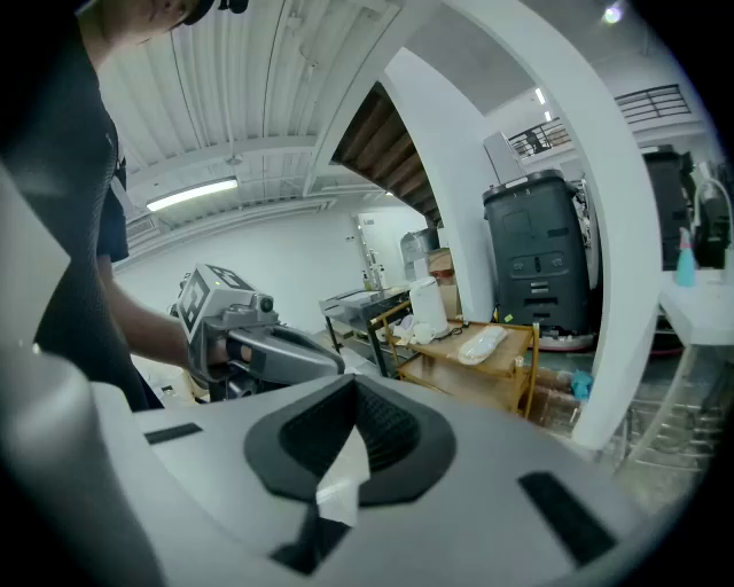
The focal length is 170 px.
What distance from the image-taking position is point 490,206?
0.866 m

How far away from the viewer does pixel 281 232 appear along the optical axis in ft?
10.254

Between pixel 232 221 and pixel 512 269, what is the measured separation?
3.718 metres

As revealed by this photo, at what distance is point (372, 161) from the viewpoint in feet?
7.017

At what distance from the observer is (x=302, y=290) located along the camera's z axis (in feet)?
10.631

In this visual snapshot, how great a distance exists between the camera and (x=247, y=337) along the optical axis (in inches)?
5.53

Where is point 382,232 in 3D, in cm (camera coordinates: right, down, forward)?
(56.9, -148.7, 402.5)

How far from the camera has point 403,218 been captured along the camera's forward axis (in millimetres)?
4266

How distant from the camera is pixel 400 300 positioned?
103.8cm

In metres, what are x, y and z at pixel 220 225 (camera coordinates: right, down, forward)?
(-2.376, -1.185, 2.416)

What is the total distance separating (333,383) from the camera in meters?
0.096

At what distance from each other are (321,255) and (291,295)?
998 millimetres

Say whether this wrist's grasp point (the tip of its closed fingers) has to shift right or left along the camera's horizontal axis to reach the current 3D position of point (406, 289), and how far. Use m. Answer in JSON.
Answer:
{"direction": "right", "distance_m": 0.312}

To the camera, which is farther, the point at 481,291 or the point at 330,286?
the point at 330,286

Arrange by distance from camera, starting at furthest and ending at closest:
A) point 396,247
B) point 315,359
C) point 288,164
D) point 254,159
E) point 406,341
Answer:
point 396,247 > point 288,164 > point 254,159 > point 406,341 > point 315,359

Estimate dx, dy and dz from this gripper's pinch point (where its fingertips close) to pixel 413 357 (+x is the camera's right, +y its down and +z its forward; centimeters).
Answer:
(35.3, 34.9, 93.2)

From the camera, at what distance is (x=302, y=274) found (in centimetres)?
326.0

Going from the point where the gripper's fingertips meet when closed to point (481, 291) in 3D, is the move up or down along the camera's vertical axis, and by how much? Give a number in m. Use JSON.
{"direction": "up", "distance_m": 0.068}

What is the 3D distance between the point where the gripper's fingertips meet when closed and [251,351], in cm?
9.0

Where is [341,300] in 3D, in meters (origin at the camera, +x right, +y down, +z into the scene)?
(-0.139, 0.056, 1.360)

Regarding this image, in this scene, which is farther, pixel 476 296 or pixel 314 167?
pixel 314 167

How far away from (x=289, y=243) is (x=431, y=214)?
9.264 feet

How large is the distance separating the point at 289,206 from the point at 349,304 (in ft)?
8.906

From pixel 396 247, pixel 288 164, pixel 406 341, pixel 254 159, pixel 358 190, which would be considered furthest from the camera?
pixel 396 247

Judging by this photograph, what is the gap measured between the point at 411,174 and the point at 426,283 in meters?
2.276

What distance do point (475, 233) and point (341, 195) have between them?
3117 millimetres

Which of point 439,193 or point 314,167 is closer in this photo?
point 439,193
